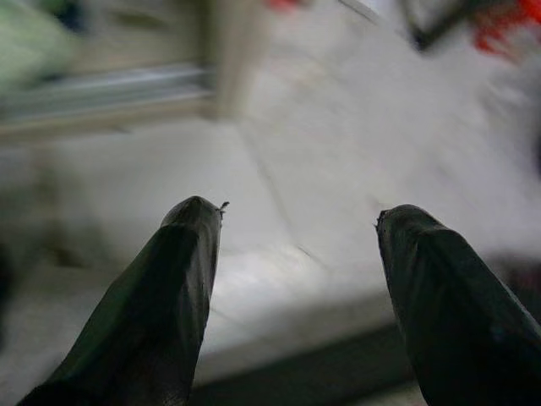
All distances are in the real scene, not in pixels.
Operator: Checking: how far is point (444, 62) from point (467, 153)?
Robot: 22.1cm.
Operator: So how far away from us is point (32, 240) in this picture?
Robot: 71.2cm.
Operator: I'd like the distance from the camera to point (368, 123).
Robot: 76.7cm.
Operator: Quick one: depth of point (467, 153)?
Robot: 81.6cm.
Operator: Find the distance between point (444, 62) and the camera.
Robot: 81.2cm.
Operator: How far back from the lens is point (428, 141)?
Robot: 79.4cm.
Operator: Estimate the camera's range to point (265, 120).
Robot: 69.3cm.
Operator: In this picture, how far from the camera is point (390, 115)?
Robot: 77.9cm.
